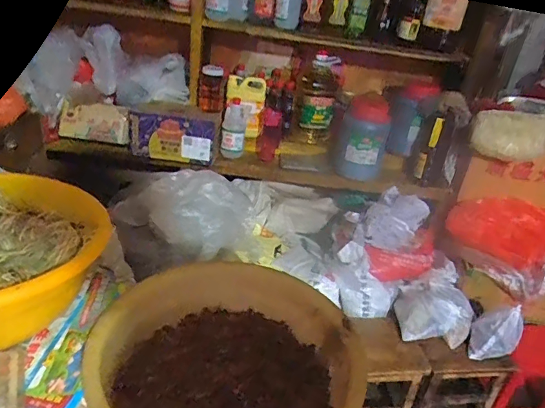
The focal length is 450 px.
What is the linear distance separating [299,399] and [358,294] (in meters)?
0.793

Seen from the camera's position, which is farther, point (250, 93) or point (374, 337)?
point (250, 93)

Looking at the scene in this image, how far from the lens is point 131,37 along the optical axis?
6.075 ft

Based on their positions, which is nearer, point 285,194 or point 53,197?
point 53,197

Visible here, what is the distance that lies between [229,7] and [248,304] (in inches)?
44.63

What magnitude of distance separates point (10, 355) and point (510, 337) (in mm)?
1235

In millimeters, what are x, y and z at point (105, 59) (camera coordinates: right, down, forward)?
(-608, -526, 1656)

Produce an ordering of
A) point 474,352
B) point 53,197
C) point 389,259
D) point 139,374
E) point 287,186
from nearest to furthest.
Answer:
1. point 139,374
2. point 53,197
3. point 474,352
4. point 389,259
5. point 287,186

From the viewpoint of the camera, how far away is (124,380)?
713 mm

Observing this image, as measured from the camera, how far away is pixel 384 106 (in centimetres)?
165.1

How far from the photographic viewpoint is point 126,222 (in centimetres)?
144.6

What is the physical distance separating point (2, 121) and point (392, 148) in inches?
52.86

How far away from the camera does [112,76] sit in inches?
65.00

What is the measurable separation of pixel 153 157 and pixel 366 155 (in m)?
0.749

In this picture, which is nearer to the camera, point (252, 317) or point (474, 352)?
point (252, 317)

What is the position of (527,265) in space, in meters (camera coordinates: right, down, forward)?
(0.796, 0.192, 1.418)

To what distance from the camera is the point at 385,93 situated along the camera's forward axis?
5.512ft

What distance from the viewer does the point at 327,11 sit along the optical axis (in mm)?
1729

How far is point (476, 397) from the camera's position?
1368 mm

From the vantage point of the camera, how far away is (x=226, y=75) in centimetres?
167.0

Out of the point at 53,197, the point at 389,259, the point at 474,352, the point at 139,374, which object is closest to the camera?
the point at 139,374

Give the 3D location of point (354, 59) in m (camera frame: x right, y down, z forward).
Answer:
(0.293, -0.520, 1.632)

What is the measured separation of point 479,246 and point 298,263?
0.614 meters
